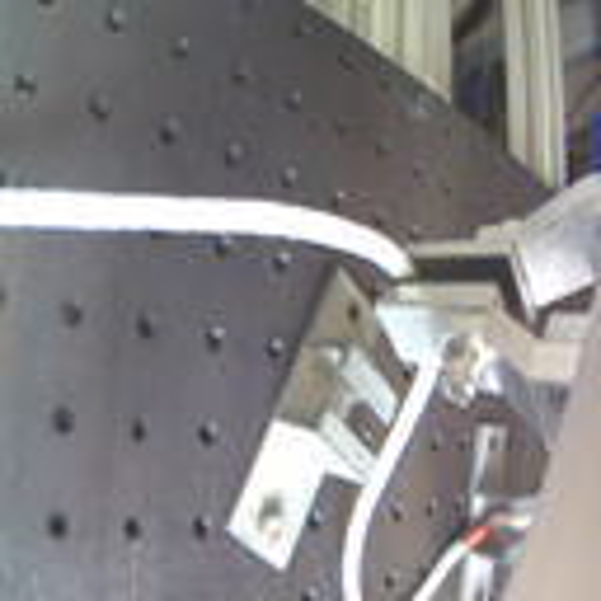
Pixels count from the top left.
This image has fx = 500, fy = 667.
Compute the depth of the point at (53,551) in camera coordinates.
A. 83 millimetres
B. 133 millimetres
B
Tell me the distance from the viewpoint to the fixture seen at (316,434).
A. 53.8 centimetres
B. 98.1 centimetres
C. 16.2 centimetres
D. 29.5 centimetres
C
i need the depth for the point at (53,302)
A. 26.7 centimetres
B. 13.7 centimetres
B
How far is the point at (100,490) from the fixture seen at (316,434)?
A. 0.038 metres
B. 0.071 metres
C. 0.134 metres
B
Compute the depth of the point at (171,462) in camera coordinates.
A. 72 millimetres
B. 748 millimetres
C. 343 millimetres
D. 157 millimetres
D
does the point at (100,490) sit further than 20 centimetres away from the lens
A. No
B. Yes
A
